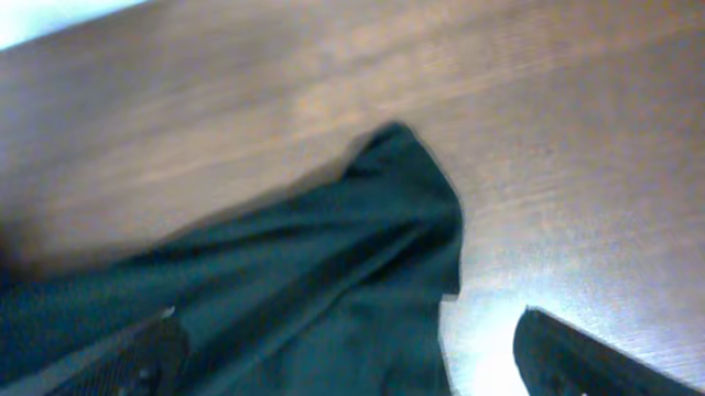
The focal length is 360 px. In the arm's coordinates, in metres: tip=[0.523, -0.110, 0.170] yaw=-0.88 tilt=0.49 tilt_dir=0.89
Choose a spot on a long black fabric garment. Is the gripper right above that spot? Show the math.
Long black fabric garment: at (304, 285)
Where the gripper would land: (373, 255)
Error right in the image ≈ -0.053 m
Error up in the image ≈ -0.025 m
Image right, in the arm's axes = (cos(yaw), sin(yaw)) = (cos(-0.88), sin(-0.88)) = (0.637, -0.771)
Image up, in the arm's axes = (-sin(yaw), cos(yaw)) = (0.771, 0.637)
Move = error right × image right + error up × image up = -0.053 × (0.637, -0.771) + (-0.025) × (0.771, 0.637) = (-0.053, 0.025) m
Goal = tip + move = (0.523, -0.110) + (-0.053, 0.025) = (0.470, -0.085) m
Length of the move = √((-0.053)² + 0.025²) = 0.059 m
Lined up (within 0.02 m)? 0.059 ≥ 0.02, so no
